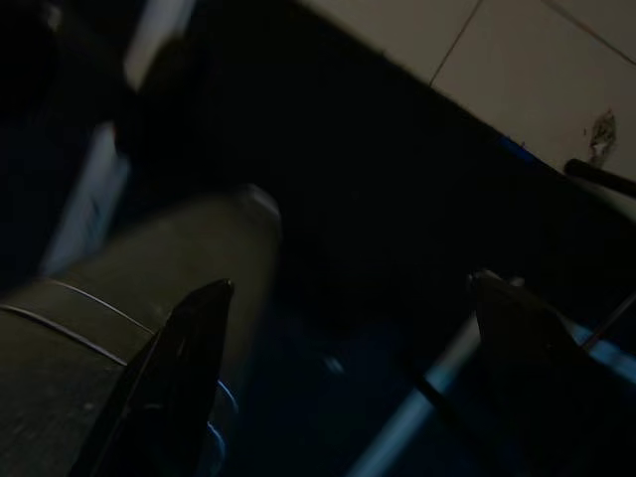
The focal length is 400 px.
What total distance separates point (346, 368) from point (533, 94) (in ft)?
1.66

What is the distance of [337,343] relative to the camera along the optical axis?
0.65 metres

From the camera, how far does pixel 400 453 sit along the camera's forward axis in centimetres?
72.4

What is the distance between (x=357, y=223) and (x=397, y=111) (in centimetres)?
17.1

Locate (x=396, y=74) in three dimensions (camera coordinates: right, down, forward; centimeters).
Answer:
(11.0, -22.6, 56.7)

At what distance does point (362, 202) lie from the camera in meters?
0.61

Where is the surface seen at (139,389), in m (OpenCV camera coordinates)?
(-0.031, 0.027, 0.069)

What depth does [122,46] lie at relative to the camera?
54.4 cm

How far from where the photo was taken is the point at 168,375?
7.1 centimetres

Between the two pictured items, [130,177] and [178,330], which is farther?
[130,177]

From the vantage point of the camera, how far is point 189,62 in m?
0.55

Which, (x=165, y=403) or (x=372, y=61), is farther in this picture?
(x=372, y=61)

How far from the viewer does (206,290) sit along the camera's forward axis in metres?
0.10

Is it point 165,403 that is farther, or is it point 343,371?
point 343,371

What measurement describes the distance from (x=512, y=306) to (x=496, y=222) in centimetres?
57.6

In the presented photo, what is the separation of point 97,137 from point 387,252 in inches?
17.92

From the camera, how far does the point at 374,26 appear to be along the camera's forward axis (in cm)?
55.2

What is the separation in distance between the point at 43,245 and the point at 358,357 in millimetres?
526

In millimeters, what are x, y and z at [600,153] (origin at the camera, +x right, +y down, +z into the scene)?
(424, -121, 602)

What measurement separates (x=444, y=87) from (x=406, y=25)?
0.10 m

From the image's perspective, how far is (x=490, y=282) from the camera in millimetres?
106
